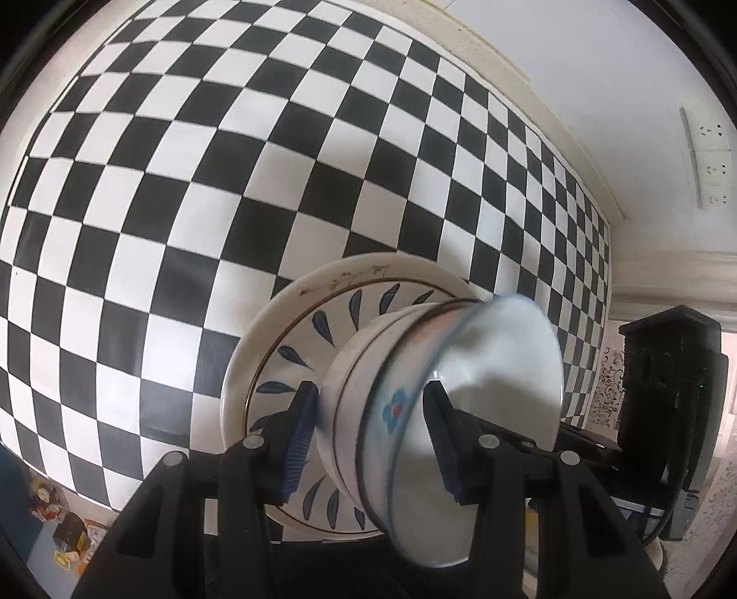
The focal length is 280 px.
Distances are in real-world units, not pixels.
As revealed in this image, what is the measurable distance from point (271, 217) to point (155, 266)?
0.084 metres

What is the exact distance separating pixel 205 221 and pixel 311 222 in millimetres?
72

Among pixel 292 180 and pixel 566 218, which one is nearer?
pixel 292 180

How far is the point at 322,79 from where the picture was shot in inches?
6.81

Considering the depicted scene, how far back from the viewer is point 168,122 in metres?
0.127

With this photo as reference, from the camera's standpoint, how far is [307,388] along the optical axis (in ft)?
0.385

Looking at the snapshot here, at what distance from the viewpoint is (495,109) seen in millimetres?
266

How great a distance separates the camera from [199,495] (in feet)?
0.199

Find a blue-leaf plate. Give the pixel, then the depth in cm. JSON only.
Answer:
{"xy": [286, 355], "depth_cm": 14.7}

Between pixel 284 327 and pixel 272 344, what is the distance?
0.038 ft

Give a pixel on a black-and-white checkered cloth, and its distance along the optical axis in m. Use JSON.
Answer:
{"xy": [231, 184], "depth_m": 0.156}

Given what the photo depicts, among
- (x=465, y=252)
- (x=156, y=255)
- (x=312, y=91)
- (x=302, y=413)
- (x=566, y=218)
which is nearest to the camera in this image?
(x=302, y=413)

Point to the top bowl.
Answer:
(498, 350)

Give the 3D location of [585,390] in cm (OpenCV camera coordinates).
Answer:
(42.9, 15.1, 42.6)

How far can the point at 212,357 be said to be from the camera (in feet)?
0.521

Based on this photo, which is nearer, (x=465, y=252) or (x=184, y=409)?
(x=184, y=409)

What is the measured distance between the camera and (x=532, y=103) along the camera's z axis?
262mm

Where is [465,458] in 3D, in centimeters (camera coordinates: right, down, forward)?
(2.8, 4.3, 7.3)

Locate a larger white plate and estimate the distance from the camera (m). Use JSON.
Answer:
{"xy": [277, 314], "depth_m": 0.142}

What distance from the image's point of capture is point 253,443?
0.075 metres

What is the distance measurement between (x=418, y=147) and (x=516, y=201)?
145 millimetres
